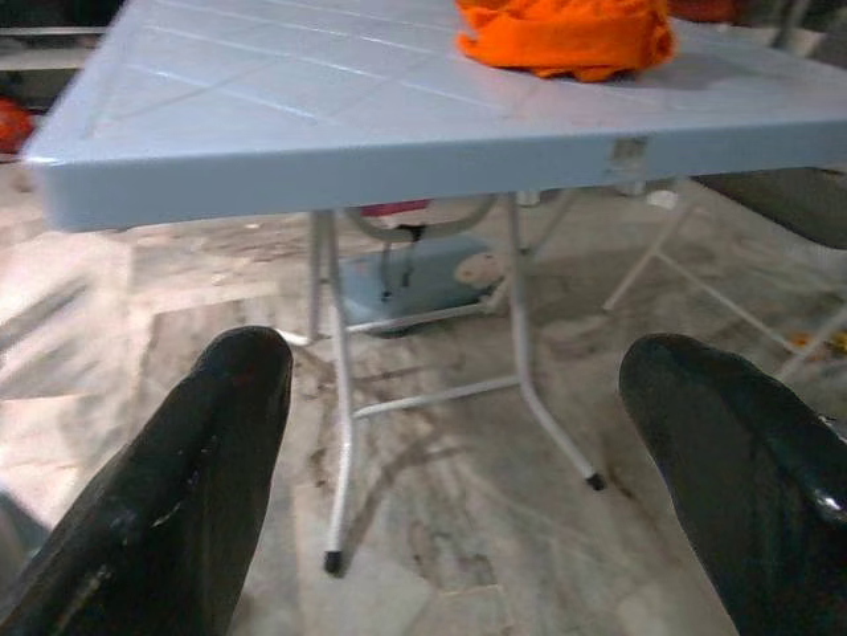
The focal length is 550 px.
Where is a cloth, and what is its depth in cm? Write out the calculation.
Pixel: (592, 40)
Edges: (458, 41), (674, 41)
Apparent span = 674 - 458 = 216 px
True span ~ 19.1 cm
Depth = focal length * true span / apparent span = 550 * 19.1 / 216 = 48.6 cm
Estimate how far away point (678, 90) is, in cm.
44.6
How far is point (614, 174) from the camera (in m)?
0.374
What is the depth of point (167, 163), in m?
0.291
